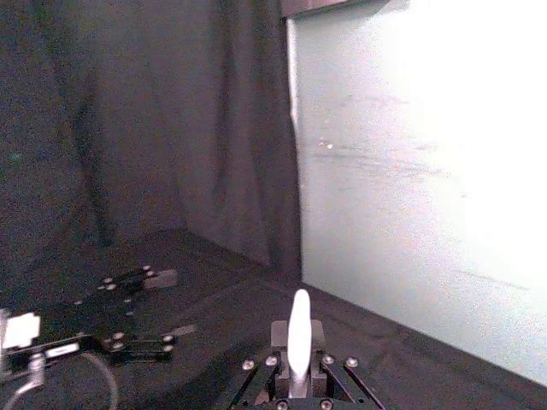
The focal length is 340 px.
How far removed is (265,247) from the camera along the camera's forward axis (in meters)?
0.932

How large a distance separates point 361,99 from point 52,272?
716 millimetres

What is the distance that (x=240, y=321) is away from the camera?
0.479 metres

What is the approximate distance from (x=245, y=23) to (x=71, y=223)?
56.6 cm

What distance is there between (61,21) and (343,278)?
2.698ft

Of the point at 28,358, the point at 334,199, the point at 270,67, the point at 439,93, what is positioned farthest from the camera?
the point at 334,199

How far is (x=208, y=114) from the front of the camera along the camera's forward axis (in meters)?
0.775

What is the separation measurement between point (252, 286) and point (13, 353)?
34.5 centimetres

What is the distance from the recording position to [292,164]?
85.1 cm

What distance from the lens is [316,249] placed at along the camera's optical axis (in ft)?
3.049

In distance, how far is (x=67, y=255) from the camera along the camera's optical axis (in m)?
0.688

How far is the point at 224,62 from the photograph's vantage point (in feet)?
2.474

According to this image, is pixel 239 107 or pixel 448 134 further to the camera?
pixel 239 107

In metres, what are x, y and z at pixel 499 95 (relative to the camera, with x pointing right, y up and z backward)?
(0.379, 0.184, -0.557)

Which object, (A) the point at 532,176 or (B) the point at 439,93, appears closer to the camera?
(A) the point at 532,176

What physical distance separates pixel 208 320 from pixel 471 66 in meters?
0.600

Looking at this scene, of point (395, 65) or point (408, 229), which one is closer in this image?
point (395, 65)

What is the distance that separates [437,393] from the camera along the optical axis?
349 millimetres

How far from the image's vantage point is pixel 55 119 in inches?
24.41

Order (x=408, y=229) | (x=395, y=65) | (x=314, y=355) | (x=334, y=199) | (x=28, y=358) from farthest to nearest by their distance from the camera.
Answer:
(x=334, y=199)
(x=408, y=229)
(x=395, y=65)
(x=28, y=358)
(x=314, y=355)

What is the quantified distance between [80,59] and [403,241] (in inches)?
29.47

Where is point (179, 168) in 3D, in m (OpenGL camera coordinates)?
(-0.219, 0.087, -0.795)

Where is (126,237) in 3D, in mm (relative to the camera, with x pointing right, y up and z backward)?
(-334, -74, -765)
